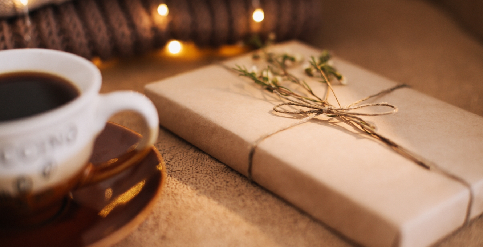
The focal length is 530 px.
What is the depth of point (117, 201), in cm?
30.1
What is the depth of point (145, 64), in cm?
51.1
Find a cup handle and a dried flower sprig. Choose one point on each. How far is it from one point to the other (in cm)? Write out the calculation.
Cup handle: at (143, 146), depth ~ 29.9 cm
Dried flower sprig: at (314, 100), depth ~ 37.5 cm
Gap in the image plane ~ 11.2 cm
Depth gap = 37.5 - 29.9 = 7.6 cm
Straight-line distance = sqrt(gap in the image plane**2 + depth gap**2) = sqrt(11.2**2 + 7.6**2) = 13.5 cm
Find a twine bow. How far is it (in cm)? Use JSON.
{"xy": [331, 109], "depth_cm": 35.6}
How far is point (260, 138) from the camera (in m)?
0.335
